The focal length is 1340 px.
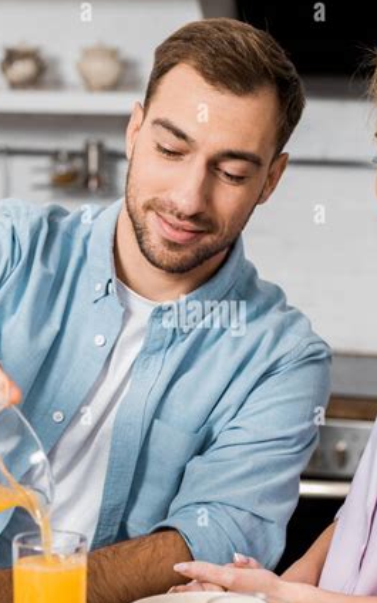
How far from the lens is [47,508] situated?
136cm

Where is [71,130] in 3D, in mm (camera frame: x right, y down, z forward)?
(-359, -527, 4164)

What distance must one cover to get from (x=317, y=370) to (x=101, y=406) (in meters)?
0.35

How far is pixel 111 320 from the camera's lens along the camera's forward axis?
2109 mm

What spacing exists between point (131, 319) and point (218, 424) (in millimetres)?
225

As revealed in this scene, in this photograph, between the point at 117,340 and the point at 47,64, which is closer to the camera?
the point at 117,340

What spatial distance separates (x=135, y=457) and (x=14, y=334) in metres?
0.27

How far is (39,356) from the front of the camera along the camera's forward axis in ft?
6.83

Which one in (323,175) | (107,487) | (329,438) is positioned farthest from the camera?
(323,175)

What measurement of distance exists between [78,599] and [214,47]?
3.43 ft

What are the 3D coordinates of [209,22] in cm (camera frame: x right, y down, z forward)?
(3, -44, 214)

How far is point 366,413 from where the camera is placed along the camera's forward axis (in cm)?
319

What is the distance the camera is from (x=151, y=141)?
2.08 m

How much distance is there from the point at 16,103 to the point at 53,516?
81.1 inches

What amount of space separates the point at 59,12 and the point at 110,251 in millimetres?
2122

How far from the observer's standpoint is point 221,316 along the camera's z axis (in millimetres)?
2117

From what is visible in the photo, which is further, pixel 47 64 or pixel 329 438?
pixel 47 64

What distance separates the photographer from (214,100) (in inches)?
80.1

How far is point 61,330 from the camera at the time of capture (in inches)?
83.5

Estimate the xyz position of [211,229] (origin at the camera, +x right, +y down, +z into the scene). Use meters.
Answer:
(0.04, -0.11, 2.08)

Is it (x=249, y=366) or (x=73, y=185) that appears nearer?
(x=249, y=366)

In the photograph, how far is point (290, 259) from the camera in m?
4.02

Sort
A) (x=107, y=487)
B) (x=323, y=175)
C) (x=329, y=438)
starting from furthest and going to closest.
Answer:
(x=323, y=175) → (x=329, y=438) → (x=107, y=487)
